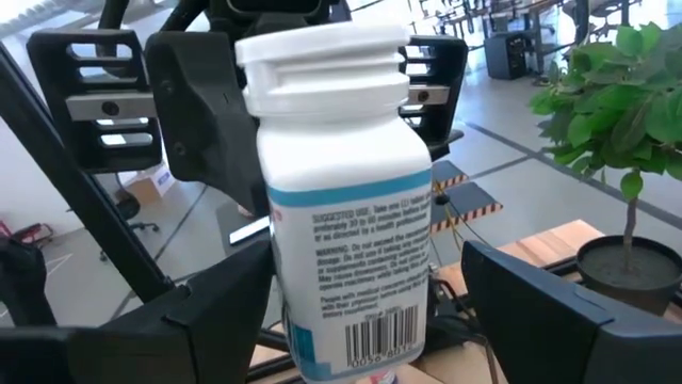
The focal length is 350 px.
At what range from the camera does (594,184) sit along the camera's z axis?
7.458 feet

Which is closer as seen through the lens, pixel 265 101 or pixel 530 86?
pixel 265 101

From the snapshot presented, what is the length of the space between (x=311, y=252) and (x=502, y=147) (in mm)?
3404

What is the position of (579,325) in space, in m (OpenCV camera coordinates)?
(0.044, 0.024, 0.063)

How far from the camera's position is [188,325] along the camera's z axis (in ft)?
0.190

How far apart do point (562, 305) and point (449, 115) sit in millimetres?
143

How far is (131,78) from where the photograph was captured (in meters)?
0.151

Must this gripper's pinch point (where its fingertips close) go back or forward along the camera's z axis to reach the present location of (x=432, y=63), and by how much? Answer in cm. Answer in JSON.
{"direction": "forward", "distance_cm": 7.9}

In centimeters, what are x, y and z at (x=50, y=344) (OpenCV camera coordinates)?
(-2.9, 1.5, 3.5)

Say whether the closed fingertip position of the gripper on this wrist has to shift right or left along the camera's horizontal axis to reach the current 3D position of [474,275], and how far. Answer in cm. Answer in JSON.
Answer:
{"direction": "right", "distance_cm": 2.9}

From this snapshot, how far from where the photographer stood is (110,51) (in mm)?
147

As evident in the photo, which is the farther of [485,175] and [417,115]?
[485,175]

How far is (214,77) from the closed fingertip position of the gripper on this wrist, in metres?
0.084

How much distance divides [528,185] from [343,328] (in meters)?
2.789

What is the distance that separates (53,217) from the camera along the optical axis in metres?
4.234

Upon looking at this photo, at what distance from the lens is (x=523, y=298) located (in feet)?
0.255

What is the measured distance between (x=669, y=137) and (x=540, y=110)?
132mm

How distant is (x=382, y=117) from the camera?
0.271 ft

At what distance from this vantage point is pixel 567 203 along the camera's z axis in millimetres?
2189

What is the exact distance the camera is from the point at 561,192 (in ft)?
7.582

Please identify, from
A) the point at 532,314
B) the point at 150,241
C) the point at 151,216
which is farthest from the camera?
the point at 151,216

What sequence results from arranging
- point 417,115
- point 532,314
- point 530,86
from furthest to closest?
1. point 530,86
2. point 417,115
3. point 532,314

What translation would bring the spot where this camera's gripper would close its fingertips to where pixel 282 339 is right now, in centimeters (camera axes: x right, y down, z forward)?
(-10.2, 21.8, 45.2)

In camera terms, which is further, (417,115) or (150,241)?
(150,241)

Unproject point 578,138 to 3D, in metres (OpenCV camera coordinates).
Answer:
(0.253, -0.059, 0.362)

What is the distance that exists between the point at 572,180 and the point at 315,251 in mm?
2810

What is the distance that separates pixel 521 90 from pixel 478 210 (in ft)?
8.704
